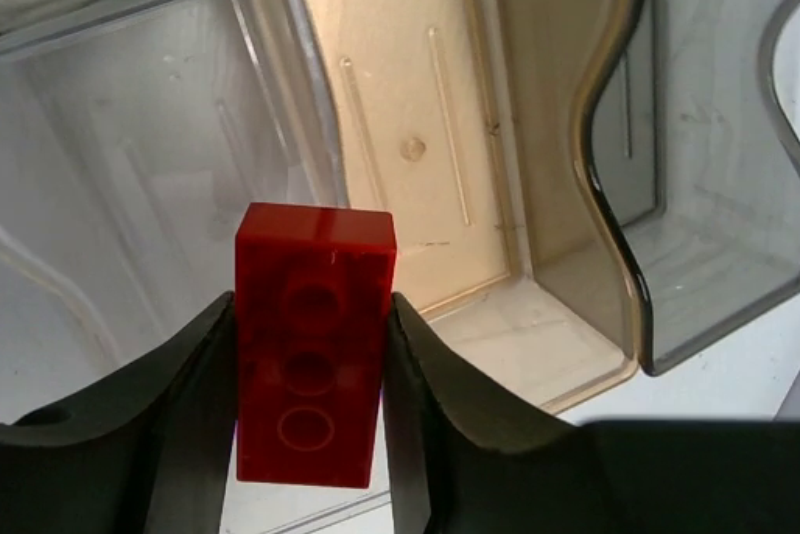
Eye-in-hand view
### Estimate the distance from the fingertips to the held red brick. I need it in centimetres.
Approximately 2.4 centimetres

